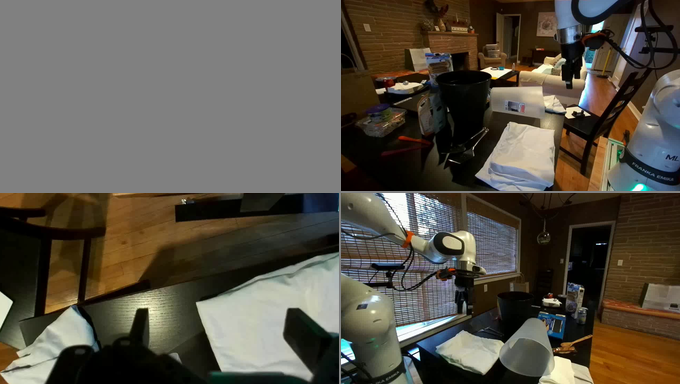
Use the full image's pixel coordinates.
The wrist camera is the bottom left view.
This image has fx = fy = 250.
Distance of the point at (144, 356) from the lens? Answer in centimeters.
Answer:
10.2 cm
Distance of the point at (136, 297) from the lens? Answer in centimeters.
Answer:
49.3 cm
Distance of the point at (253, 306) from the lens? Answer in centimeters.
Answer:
42.2 cm
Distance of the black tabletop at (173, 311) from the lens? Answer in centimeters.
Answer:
47.8 cm
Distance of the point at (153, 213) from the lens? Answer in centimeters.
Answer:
128.6 cm
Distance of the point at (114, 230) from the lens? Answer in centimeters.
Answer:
136.1 cm
